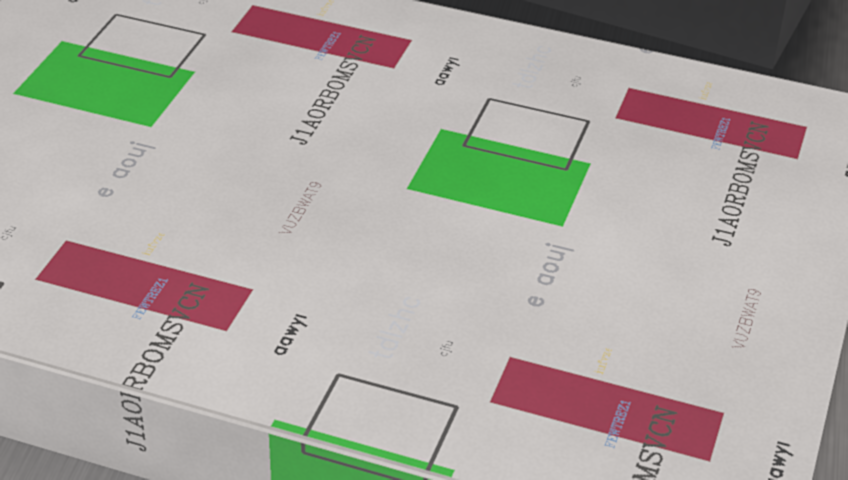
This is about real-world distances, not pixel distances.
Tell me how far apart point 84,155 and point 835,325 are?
0.589ft

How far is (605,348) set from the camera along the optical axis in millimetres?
357

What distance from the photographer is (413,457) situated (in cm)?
33.2

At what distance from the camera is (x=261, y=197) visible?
393mm

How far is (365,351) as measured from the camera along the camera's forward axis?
0.355m

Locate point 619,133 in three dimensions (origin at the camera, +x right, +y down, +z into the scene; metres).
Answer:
(0.049, -0.026, 0.416)

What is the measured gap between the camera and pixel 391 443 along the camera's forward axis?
1.099 feet

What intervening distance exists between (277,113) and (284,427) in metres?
0.106

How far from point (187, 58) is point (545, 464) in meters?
0.162

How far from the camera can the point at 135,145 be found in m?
0.406

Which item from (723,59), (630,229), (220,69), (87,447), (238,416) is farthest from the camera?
(723,59)

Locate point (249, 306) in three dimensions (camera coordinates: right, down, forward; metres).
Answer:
(-0.038, 0.014, 0.364)

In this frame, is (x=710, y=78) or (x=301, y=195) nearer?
(x=301, y=195)

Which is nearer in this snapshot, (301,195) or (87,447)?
(87,447)

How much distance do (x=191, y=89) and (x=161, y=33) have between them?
27 mm

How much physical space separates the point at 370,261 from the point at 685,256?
7.2 centimetres

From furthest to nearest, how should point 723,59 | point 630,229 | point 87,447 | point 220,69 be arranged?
point 723,59 > point 220,69 > point 630,229 > point 87,447

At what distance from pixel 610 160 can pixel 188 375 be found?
121 millimetres

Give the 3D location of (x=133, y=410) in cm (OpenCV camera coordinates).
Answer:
(-6.0, 3.5, 34.8)

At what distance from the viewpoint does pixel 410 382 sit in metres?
0.348

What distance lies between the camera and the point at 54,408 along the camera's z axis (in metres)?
0.356

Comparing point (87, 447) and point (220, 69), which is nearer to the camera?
point (87, 447)

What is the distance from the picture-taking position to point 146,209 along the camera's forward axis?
0.388 meters
